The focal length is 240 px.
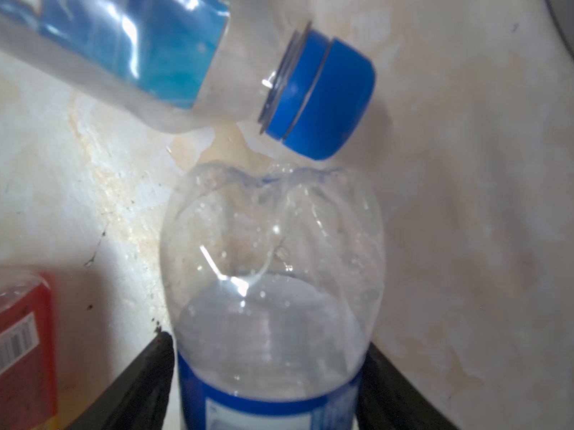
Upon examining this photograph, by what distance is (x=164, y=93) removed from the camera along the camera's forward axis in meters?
0.09

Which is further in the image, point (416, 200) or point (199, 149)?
point (416, 200)

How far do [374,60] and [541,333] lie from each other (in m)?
0.15

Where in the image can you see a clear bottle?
(270, 290)

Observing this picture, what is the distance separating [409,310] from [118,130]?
151 millimetres

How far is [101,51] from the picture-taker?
0.08 m

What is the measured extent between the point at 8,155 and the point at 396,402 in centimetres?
15.5

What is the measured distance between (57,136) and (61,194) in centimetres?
2.2

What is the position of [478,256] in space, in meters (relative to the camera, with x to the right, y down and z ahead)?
(0.089, 0.018, 0.127)

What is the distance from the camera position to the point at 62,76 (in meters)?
0.08

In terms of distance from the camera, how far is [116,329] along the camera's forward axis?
0.10 meters

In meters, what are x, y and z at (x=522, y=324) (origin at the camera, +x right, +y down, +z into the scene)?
(0.115, 0.050, 0.137)

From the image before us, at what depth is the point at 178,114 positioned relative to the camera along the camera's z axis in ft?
0.30

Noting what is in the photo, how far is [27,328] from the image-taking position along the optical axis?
2.91 inches

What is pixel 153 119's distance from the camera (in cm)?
9.1

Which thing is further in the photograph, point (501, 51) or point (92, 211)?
point (501, 51)

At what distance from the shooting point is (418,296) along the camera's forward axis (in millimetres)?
125
